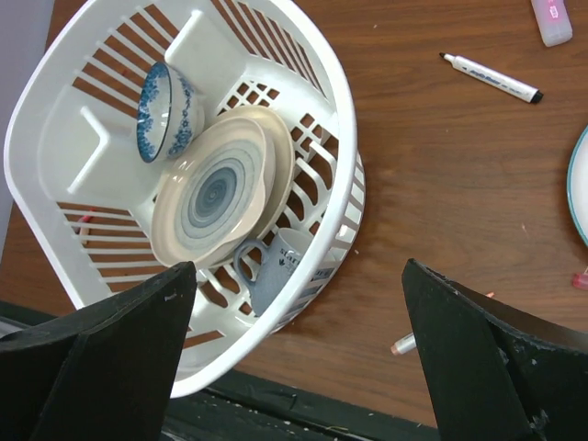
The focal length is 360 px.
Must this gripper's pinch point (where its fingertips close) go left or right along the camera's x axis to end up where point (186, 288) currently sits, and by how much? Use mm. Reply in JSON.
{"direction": "left", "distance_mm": 42}

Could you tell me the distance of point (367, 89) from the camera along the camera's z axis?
0.421 m

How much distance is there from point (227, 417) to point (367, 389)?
0.178 metres

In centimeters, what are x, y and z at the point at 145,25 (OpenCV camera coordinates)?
(-19.0, -24.5, 43.6)

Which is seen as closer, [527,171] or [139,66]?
[527,171]

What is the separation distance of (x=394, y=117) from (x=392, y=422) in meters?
0.324

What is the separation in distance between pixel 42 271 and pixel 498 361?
2.354ft

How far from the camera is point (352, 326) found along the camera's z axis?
1.286ft

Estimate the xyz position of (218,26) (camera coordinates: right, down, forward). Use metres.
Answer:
(-0.096, -0.231, 0.414)

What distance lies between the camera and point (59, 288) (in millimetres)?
586

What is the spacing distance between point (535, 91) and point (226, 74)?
0.353 meters

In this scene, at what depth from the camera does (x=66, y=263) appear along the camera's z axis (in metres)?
0.353

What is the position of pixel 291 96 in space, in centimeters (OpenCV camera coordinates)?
(-1.2, -16.1, 45.0)

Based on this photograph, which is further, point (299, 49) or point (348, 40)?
point (348, 40)

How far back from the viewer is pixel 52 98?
42.6cm

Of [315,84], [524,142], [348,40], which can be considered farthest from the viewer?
[348,40]

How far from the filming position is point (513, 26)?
0.367 meters

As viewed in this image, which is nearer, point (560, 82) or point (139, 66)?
point (560, 82)

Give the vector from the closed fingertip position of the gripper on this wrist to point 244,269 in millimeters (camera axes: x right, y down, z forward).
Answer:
(-63, 31, 261)

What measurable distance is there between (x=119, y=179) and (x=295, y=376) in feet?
1.095

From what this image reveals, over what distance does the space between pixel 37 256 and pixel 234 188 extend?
461 mm

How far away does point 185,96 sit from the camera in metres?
0.398

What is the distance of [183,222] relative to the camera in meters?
0.421

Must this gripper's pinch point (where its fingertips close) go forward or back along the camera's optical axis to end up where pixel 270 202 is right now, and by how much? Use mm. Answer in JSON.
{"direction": "forward", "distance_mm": 214}

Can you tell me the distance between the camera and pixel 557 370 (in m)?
0.062

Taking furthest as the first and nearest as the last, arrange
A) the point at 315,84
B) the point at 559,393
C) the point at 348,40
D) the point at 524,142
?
the point at 348,40 > the point at 315,84 > the point at 524,142 > the point at 559,393

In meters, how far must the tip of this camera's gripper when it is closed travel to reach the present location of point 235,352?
0.142
